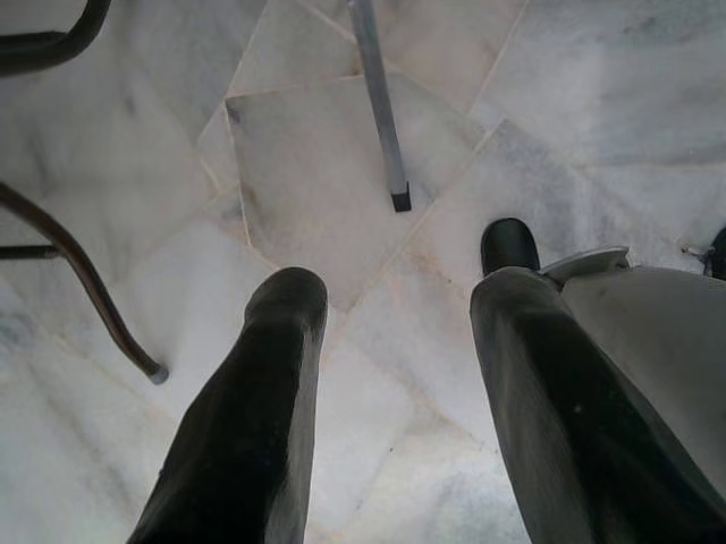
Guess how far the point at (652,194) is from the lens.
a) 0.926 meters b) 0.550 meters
b)
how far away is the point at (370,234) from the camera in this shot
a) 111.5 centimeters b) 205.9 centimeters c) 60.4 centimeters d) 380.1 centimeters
c)
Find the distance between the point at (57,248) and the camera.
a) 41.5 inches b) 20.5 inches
b)
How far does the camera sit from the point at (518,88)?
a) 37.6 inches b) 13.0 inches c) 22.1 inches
c)
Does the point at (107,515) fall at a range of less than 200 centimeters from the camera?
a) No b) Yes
b)
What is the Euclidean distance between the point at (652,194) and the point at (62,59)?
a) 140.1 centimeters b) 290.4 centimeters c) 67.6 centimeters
c)
